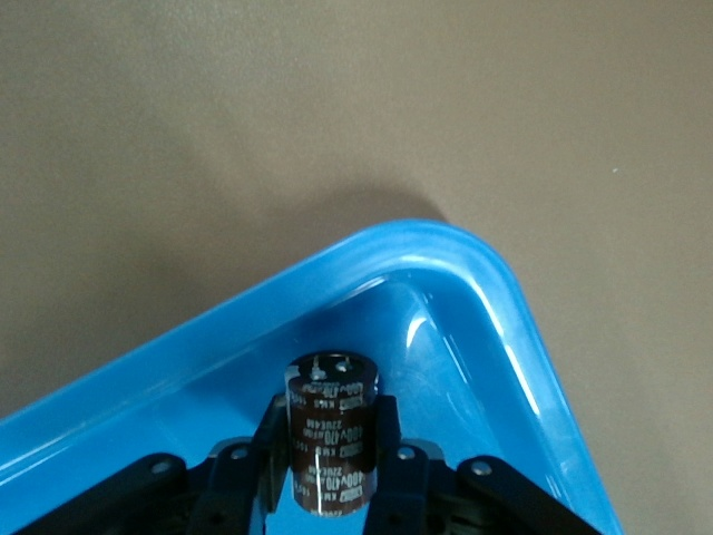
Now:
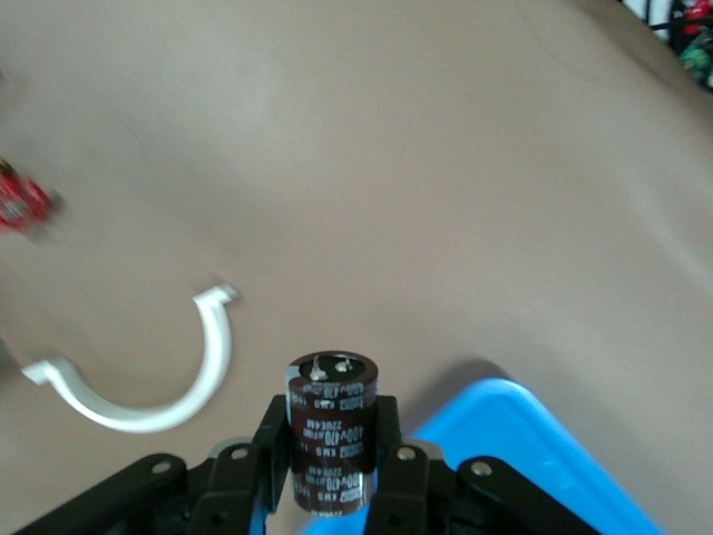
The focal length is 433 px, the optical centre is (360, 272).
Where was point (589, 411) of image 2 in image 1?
[610, 383]
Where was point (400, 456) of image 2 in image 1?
on the gripper
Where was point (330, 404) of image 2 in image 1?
moved
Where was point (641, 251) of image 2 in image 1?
out of view
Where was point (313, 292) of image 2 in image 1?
out of view
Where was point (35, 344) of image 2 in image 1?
out of view
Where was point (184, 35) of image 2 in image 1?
out of view
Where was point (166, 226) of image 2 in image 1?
out of view
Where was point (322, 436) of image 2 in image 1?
moved
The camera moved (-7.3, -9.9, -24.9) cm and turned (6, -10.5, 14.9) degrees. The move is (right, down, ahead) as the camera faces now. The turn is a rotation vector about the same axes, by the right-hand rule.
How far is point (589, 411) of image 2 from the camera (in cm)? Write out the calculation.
In image 1: (610, 383)
Lens distortion: small
With the camera's turn undone = (610, 383) rotated by (-6, 10.5, -14.9) degrees = (770, 360)
Parallax in x = 770 - 589 = 181 px
Pixels from centre = 770 - 360 = 410 px
Depth = (focal length · move right - pixels from centre · move ahead) / parallax = (433 · (-7.3) - 410 · (-24.9)) / 181 = (-3160.9 - (-10209)) / 181 = 7048.1 / 181 = 38.9 cm
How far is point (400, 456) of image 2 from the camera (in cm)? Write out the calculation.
In image 1: it moves with the camera, so can't triangulate
Depth by eye ≈ 11.7 cm
